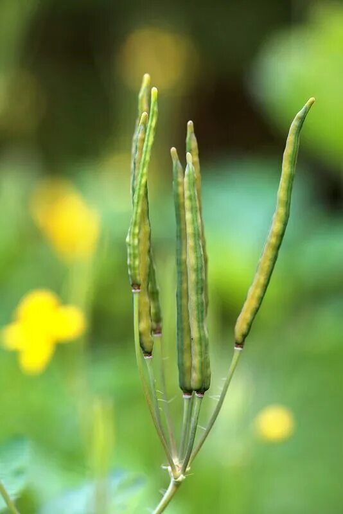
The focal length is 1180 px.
Tell me the distance between the camera and the cluster of seed pods at (191,264). Answer in cm.
17.9

Based on this photo, what's the distance between the seed pod at (273,231) and the thin stalk at (145,384) (cm)?
3.1

Estimate how far from the lens the seed pod at (273,231) is. Answer in cm.
18.3

distance from camera to the thin stalk at (145,384) (cm)?
18.0

how long the thin stalk at (145,384) in real life
Answer in cm.
2.8

